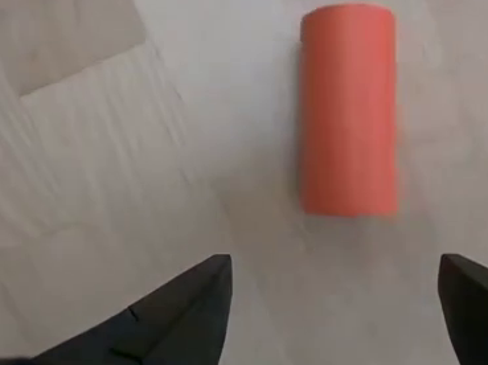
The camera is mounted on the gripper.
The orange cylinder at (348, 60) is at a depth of 12.0 cm.
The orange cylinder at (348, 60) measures 2.7 cm across.
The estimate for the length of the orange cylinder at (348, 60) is 5.9 cm.
